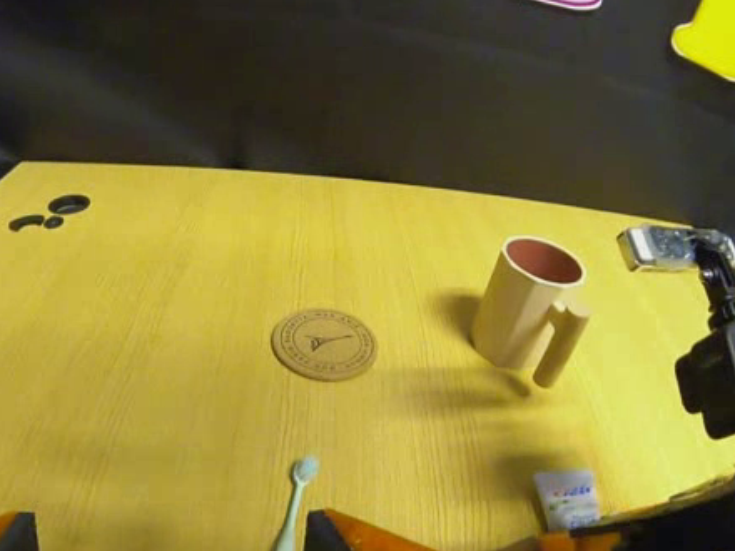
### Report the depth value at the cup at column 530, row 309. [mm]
439

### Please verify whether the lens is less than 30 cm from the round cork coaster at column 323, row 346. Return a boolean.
False

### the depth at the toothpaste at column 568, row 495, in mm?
360

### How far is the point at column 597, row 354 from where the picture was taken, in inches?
20.6

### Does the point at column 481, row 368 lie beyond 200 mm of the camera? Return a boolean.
True

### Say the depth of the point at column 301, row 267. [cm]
54.4

